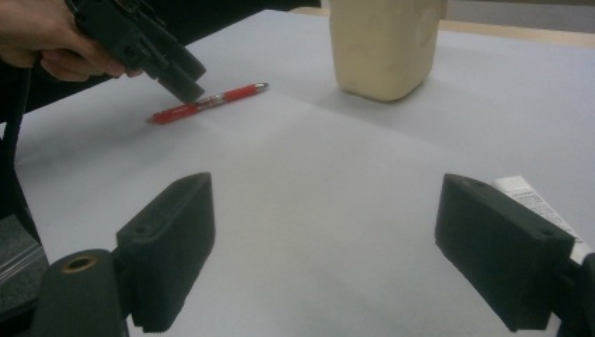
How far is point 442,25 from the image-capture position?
1.575ft

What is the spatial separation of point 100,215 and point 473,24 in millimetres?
552

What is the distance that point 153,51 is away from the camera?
0.876ft

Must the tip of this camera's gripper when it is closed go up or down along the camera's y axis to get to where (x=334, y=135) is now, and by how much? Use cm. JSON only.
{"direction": "up", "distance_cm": 3.7}

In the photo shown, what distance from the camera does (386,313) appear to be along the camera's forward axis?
6.33 inches

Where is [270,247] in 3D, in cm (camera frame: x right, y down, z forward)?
(-1.8, 5.3, 20.3)

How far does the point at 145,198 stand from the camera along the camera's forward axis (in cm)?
25.9

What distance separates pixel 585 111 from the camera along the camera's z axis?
0.25 meters

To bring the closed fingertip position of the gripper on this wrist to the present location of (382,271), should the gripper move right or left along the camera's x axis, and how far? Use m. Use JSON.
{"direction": "right", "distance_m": 0.041}

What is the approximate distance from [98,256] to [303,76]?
1.145ft

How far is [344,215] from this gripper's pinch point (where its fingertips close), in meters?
0.11

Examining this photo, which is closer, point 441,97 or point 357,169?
point 357,169

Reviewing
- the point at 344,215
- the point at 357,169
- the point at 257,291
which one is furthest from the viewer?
the point at 357,169

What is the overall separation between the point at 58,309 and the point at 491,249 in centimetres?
9.2

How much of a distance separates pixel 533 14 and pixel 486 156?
1.60 m

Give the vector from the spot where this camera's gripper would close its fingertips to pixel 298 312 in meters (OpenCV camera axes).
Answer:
(-0.008, 0.073, 0.056)

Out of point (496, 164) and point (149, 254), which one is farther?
point (496, 164)

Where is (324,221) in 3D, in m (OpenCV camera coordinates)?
(0.019, 0.036, 0.212)

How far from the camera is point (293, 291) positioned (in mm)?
178

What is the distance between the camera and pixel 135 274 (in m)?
0.06

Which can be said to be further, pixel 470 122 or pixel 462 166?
pixel 470 122

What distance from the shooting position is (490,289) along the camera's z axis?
0.253ft

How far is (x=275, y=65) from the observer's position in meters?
0.42

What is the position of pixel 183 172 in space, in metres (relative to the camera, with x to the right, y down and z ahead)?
(-0.103, 0.003, 0.277)

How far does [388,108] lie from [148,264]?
277 mm

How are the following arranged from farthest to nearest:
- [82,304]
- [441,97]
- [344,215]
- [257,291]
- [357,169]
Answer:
1. [441,97]
2. [357,169]
3. [344,215]
4. [257,291]
5. [82,304]

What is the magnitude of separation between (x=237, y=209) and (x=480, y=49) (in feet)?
1.11
